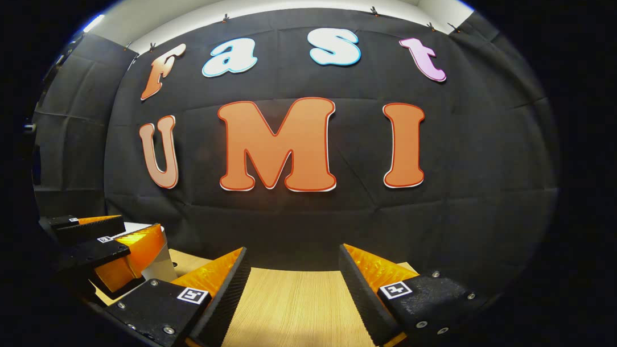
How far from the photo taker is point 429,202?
58.1 cm

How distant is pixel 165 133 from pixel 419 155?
0.936m

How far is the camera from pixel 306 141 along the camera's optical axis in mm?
536

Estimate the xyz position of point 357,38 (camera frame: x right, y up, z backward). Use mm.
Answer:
(220, 605, -516)

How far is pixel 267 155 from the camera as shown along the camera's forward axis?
0.542m

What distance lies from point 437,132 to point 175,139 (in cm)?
99.2

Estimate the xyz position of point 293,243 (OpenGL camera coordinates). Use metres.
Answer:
(-0.048, -0.285, -0.604)

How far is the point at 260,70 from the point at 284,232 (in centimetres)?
66.0

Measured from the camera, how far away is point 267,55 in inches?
21.16

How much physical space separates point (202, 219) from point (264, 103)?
531mm

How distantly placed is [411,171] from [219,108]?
705mm

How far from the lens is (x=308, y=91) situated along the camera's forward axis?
0.533m

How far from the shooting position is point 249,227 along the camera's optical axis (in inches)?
23.23

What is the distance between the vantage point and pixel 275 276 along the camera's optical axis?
59.6 centimetres

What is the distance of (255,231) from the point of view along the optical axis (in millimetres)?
594

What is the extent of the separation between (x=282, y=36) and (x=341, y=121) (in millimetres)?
486

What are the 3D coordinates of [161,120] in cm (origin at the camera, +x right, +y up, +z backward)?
(-56.7, 23.5, -50.9)

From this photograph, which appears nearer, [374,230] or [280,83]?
[280,83]

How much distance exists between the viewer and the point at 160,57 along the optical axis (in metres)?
0.542
